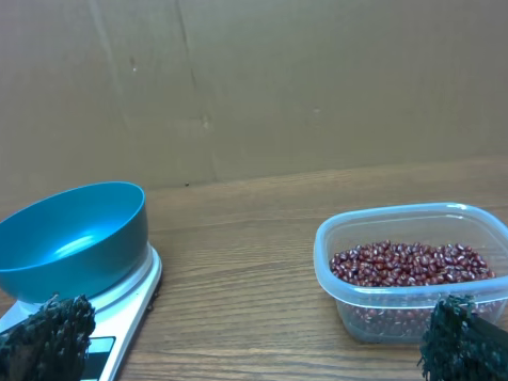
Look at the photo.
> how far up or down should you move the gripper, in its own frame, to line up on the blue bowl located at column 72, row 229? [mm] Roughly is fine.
The up/down move of the end effector in its own frame that lines it up with the blue bowl located at column 72, row 229 is 151 millimeters down.
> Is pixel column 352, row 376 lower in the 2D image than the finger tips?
Yep.
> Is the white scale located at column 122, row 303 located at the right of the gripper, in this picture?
nope
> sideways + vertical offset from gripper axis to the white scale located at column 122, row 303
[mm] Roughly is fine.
Move the gripper 143 millimeters to the left and 176 millimeters down.
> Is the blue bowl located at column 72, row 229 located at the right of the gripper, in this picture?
nope
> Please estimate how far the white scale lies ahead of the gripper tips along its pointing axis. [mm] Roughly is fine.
The white scale is 196 millimeters ahead.
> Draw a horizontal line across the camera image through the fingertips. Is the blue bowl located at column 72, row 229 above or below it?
The blue bowl located at column 72, row 229 appears above the fingertips in the camera image.
